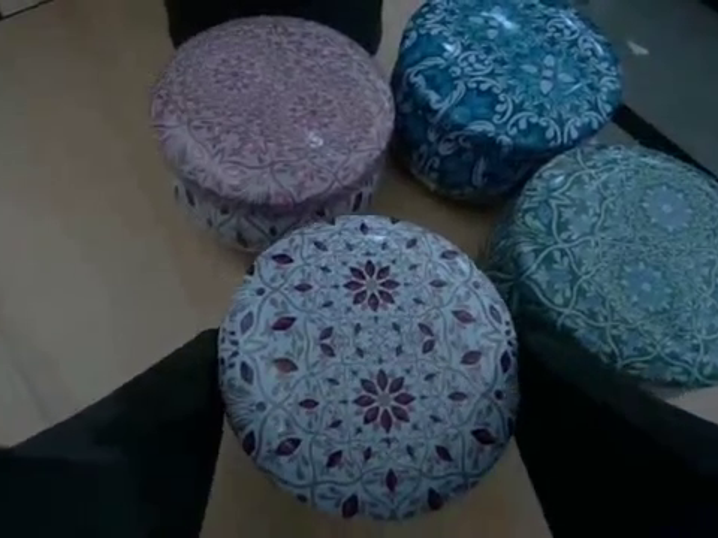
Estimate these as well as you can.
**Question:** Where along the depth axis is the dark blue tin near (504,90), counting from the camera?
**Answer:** 5.1 inches

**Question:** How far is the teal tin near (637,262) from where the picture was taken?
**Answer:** 4.4 inches

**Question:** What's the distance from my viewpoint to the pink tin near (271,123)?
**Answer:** 4.8 inches

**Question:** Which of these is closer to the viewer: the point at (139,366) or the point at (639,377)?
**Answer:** The point at (639,377)

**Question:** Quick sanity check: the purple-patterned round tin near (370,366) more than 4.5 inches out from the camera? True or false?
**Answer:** False

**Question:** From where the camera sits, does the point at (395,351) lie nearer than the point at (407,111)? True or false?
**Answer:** True

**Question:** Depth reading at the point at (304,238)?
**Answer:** 3.8 inches

